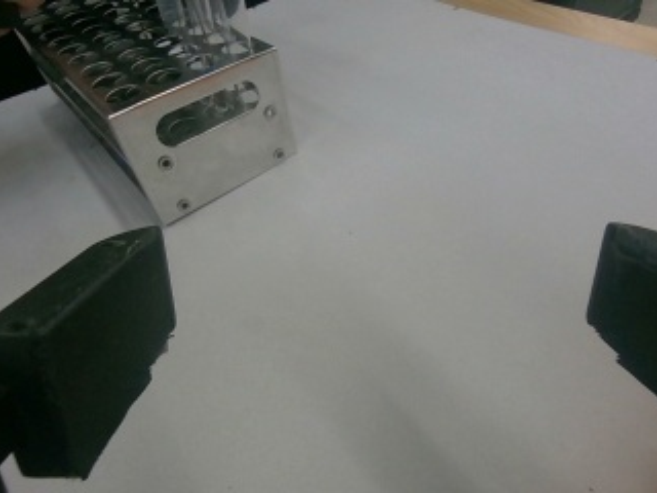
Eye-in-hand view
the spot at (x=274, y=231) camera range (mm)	258
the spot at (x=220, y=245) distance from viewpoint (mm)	256
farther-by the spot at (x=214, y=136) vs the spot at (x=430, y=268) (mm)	39
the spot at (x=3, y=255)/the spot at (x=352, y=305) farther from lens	spot at (x=3, y=255)
